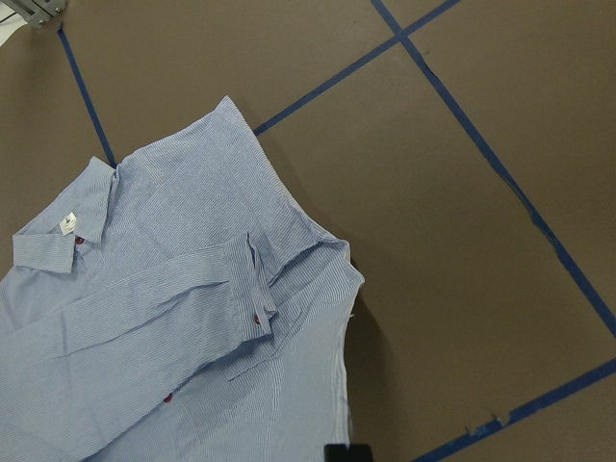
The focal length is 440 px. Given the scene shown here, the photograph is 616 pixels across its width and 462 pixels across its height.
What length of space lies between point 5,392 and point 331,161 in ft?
1.655

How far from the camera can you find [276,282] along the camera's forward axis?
492mm

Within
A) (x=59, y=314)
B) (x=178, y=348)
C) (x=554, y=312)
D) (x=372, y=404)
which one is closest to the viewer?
(x=554, y=312)

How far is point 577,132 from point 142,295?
502 millimetres

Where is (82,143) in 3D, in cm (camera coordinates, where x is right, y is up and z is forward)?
(-31.8, 12.0, 62.3)

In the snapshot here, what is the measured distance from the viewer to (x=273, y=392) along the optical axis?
1.503 ft

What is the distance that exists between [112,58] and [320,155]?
363 mm

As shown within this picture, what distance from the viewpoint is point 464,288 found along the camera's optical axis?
0.435m

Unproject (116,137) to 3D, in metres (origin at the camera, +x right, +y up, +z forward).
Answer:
(-0.262, 0.126, 0.606)

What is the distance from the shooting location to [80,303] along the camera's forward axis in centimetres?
55.6

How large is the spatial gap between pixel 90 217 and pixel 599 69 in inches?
23.82

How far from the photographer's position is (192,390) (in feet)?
1.617

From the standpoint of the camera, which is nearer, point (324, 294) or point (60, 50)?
point (324, 294)

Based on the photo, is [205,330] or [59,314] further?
[59,314]

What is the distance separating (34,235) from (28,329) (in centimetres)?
12.6

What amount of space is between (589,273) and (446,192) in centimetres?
14.9

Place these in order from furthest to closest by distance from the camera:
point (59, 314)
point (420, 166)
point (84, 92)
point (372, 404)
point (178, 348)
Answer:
point (84, 92) > point (59, 314) > point (178, 348) > point (420, 166) > point (372, 404)

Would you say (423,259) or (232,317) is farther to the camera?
(232,317)

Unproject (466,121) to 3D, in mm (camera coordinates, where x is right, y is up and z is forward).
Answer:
(166, 114, 469)

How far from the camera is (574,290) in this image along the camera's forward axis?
407mm

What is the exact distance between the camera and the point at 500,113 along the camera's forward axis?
1.510 ft

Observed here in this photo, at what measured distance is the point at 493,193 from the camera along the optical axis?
1.462 feet

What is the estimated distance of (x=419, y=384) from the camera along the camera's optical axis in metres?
0.429
